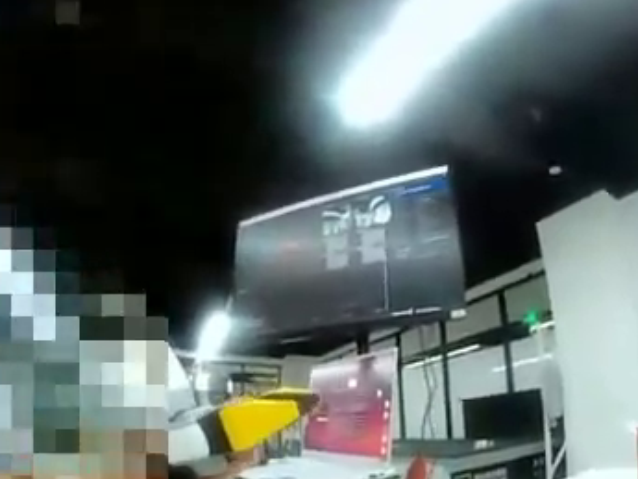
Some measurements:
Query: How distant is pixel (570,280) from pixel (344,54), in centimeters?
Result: About 228.0 centimeters, straight-line.
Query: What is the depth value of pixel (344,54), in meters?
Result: Somewhere near 1.974 meters.
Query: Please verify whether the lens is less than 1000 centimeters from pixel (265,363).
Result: Yes
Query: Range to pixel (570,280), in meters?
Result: 2.540 meters.
